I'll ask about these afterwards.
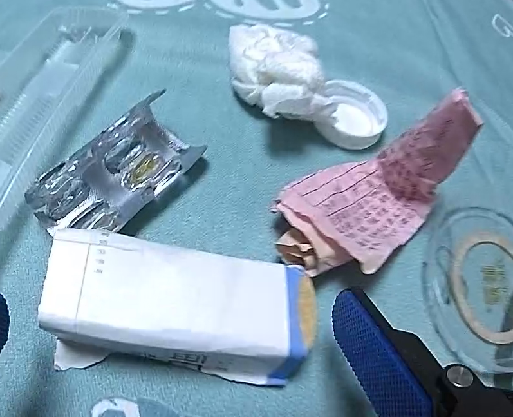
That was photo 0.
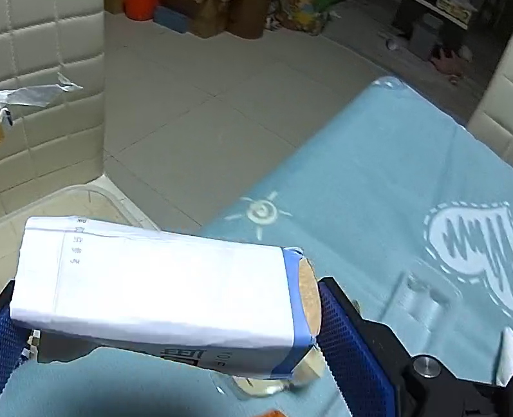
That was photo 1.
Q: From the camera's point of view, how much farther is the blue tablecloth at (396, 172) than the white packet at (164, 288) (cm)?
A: 27.7 cm
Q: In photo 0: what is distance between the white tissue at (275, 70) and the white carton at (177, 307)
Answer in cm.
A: 11.5 cm
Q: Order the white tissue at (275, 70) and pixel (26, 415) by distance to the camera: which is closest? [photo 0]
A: pixel (26, 415)
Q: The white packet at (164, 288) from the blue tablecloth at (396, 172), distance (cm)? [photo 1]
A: 32.7 cm
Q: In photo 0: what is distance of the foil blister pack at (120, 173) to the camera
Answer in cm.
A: 15.5 cm
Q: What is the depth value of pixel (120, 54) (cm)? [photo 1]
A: 177.0 cm
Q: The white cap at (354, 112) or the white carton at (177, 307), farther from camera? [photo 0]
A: the white cap
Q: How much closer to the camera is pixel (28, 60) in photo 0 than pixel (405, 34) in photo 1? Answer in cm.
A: 270.4 cm
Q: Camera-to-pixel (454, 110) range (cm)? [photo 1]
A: 232.2 cm
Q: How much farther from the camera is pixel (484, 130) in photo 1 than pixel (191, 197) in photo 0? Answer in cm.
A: 37.7 cm
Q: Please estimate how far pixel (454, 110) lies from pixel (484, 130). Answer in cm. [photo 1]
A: 207.9 cm
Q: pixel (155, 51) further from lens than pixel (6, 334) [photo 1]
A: yep
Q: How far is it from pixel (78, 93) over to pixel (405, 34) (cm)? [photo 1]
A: 310.2 cm
